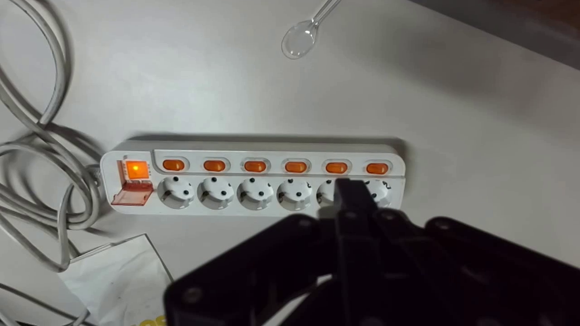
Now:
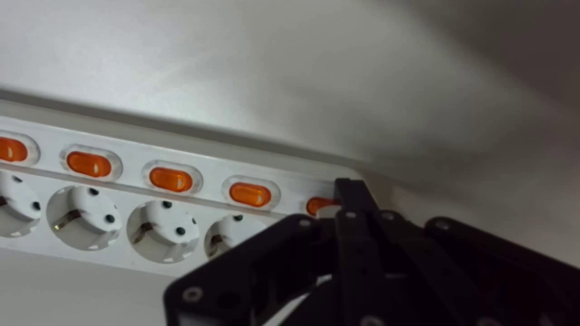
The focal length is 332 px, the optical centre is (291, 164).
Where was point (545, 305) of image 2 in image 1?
on the gripper
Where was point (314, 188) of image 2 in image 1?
[369, 159]
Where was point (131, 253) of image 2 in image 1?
[278, 208]
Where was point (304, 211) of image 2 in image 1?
[365, 171]
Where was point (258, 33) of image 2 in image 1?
[325, 82]
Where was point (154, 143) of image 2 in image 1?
[284, 150]
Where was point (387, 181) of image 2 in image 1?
[408, 148]
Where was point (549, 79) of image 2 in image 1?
[492, 76]
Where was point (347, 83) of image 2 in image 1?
[377, 99]
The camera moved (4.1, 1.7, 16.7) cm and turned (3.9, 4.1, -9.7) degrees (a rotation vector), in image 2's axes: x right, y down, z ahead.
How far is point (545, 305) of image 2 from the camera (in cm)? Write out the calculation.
Same point in image 1: it moves with the camera, so can't triangulate
Estimated depth ≈ 9.4 cm
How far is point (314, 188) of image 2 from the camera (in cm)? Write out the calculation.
Same point in image 1: (369, 159)
Lens distortion: small
Without the rotation = (369, 159) rotated by (-3.9, -4.1, 9.7) degrees = (342, 193)
Parallax in x = 342 - 314 = 28 px
Pixels from centre = 342 - 291 = 51 px
Depth = (focal length · move right - pixels from centre · move ahead) / parallax = (332 · 4.1 - 51 · 16.7) / 28 = (1361.2 - 851.7) / 28 = 509.5 / 28 = 18.2 cm
